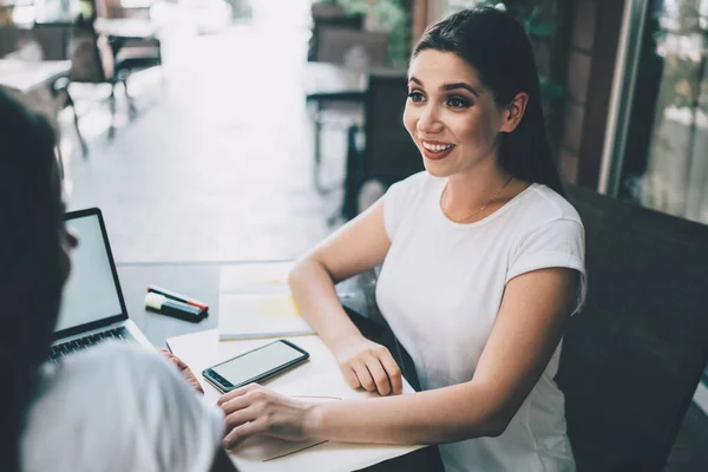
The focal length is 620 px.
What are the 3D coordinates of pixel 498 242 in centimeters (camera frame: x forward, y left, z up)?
(105, -24, -1)

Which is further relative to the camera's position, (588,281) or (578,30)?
(578,30)

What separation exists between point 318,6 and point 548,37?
3.36 metres

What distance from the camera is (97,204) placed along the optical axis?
392cm

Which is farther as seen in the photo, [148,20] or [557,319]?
[148,20]

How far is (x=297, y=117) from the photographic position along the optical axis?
6.02m

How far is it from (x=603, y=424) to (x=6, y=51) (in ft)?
16.9

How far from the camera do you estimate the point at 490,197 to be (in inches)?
45.2

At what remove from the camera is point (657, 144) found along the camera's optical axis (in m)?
2.34

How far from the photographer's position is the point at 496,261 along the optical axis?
40.9 inches

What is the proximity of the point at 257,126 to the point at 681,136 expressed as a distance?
161 inches

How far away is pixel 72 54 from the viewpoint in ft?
16.3

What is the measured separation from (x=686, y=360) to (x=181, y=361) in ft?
2.64

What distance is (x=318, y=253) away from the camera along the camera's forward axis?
1.31 meters

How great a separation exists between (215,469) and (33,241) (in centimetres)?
23

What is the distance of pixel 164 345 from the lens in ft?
3.61

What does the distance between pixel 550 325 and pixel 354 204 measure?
2.69m

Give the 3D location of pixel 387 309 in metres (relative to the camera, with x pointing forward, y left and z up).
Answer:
(1.20, -0.06, -0.14)

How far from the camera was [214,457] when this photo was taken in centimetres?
50

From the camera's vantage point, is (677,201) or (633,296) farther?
(677,201)

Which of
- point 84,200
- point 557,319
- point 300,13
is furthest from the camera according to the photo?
point 300,13

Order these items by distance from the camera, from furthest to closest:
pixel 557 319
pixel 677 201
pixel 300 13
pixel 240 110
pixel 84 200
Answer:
pixel 300 13 → pixel 240 110 → pixel 84 200 → pixel 677 201 → pixel 557 319

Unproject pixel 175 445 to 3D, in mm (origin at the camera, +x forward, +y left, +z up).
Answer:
(472, 136, -159)
